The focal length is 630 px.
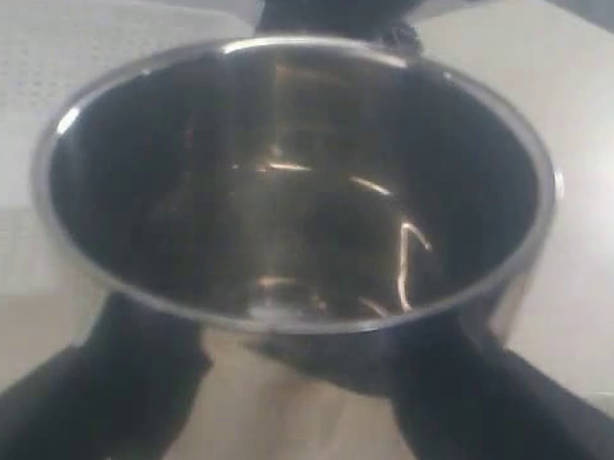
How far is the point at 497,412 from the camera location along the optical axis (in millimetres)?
104

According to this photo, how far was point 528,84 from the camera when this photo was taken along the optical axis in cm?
79.1

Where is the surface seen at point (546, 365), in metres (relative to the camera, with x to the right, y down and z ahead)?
(0.169, 0.096, 0.455)

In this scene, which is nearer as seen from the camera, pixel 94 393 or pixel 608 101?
pixel 94 393

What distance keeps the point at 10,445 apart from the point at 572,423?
7.2 cm

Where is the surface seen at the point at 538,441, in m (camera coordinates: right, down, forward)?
(0.032, 0.030, 0.090)

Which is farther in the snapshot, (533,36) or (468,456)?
(533,36)

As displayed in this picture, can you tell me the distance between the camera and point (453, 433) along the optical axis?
11.3 centimetres

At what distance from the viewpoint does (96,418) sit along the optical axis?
0.106m

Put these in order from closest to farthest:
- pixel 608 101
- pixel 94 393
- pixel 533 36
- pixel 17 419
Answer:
pixel 17 419 < pixel 94 393 < pixel 608 101 < pixel 533 36

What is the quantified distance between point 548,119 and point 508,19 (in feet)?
0.933

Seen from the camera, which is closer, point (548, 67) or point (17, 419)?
point (17, 419)

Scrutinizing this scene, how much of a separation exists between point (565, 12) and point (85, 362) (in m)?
1.063

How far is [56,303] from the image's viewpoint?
0.431 metres

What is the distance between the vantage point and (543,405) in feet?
0.301

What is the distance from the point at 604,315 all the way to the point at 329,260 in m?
0.385

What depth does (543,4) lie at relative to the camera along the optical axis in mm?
1016

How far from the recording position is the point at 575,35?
936 millimetres

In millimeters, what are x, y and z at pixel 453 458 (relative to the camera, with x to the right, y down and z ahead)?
(27, 42, 120)

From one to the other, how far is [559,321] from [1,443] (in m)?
0.474

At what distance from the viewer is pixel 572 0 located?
1.055 meters

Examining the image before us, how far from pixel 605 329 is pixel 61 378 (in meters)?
0.479

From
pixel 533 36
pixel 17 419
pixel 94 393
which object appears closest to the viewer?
pixel 17 419
